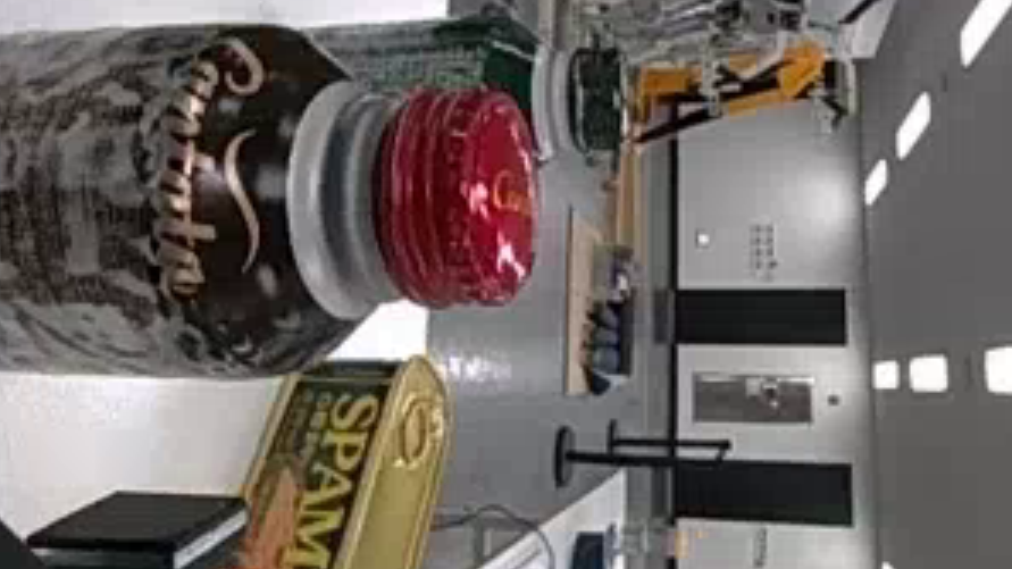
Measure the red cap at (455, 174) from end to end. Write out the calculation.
True span: about 3.5 cm
Edge pixels: (451, 94), (463, 302)
Apparent span = sqrt((463 - 451)^2 + (302 - 94)^2) = 208 px
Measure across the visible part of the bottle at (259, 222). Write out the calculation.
True span: about 5.8 cm
Edge pixels: (257, 28), (261, 372)
Apparent span = sqrt((261 - 257)^2 + (372 - 28)^2) = 344 px
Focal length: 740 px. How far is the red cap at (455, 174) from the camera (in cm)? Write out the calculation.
Depth = focal length * true span / apparent span = 740 * 3.5 / 208 = 12.5 cm
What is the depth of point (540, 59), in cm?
26.7
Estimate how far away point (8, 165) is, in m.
0.11
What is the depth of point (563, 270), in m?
4.28
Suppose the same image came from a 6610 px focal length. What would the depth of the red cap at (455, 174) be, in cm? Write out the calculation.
Depth = focal length * true span / apparent span = 6610 * 3.5 / 208 = 111.2 cm
